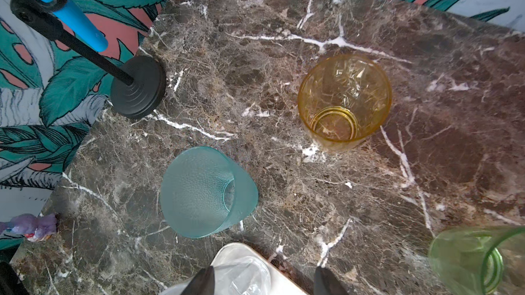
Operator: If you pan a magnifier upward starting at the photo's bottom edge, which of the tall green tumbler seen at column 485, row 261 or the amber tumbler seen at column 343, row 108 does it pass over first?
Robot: the tall green tumbler
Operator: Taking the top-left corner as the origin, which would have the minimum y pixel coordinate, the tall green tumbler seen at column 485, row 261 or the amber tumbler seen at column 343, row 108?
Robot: the amber tumbler
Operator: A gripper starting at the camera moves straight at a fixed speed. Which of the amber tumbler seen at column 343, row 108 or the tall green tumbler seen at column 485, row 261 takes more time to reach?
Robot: the amber tumbler
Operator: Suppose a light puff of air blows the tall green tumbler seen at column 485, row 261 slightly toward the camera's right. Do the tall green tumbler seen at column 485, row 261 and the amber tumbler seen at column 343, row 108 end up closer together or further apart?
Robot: further apart
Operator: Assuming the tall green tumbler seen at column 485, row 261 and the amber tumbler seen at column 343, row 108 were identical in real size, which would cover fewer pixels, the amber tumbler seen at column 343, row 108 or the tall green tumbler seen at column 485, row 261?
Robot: the amber tumbler
